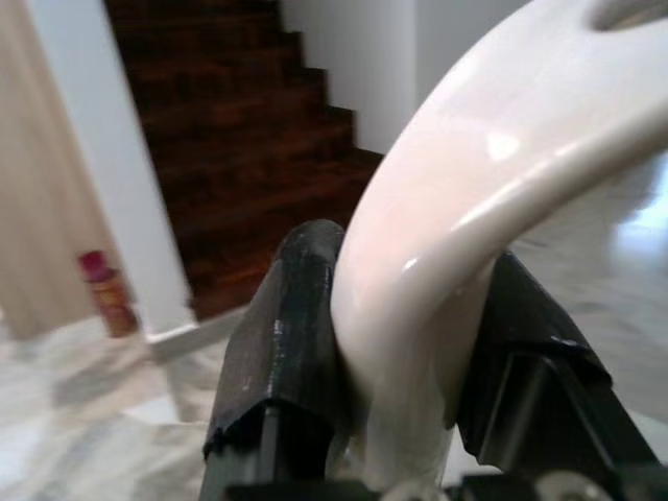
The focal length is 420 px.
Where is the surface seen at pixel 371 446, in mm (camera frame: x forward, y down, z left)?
(67, 32, -6)

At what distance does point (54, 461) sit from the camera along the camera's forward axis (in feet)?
3.086

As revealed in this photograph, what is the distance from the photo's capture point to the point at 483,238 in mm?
66

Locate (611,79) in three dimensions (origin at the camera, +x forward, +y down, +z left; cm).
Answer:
(6.0, -2.3, -3.9)

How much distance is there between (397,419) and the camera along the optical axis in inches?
2.53

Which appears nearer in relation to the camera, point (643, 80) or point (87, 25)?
point (643, 80)

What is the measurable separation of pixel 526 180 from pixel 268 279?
0.043 metres

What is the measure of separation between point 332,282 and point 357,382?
1.5 cm

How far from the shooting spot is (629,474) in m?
0.066

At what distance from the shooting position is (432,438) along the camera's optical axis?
0.071m

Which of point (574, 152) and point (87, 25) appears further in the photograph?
point (87, 25)

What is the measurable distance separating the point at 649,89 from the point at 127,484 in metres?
1.075

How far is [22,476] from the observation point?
36.28 inches

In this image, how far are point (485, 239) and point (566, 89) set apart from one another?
25 mm

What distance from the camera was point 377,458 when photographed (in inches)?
2.71

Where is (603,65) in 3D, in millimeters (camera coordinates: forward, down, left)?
(62, -26, -39)

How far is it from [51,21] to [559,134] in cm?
107.8

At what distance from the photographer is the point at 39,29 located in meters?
0.850

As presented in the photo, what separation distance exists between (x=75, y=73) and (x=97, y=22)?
4.46 inches

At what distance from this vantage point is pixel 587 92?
6.2 centimetres
